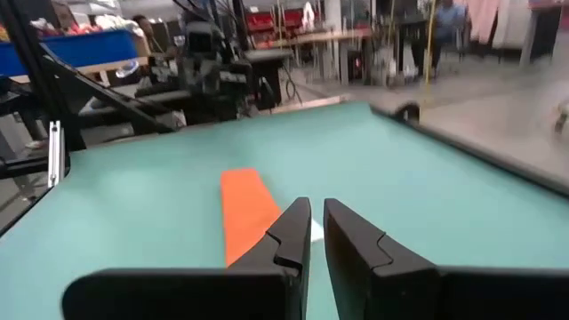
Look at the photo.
Q: From this vantage point, how far off is the point at (46, 65)?
A: 607 mm
Q: From the camera's viewpoint, is the point at (464, 255) closer in than the point at (294, 162)? Write 1 for yes and 0 for no.
A: 1
Q: Relative to the camera, is the point at (115, 176) farther off than the point at (161, 197)? Write 1 for yes and 0 for no.
A: 1
Q: farther from camera: the point at (182, 160) than the point at (158, 241)? Write 1 for yes and 0 for no.
A: 1
Q: How far is the point at (182, 160) away from the point at (294, 162)?
A: 226 mm
